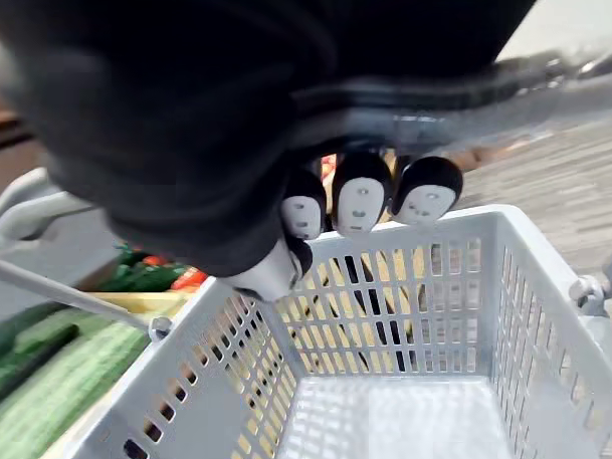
How far from the camera would you say pixel (366, 86) is? -> Close to 7 cm.
Has the handle at (465, 92) got more than 11 cm of space between it and the camera? True or false? -> False
I want to know how far pixel (366, 86) is from the handle at (465, 92). -> About 2 cm, straight-line.
Tell me how far into the scene pixel (215, 369) sits, measured from the camera. -> Maybe 25 cm.
Where along the depth axis is pixel (472, 313), counting from the camera? -> Somewhere near 28 cm.
Okay, pixel (611, 263) versus pixel (468, 341): which one's closer to the camera? -> That would be pixel (611, 263).
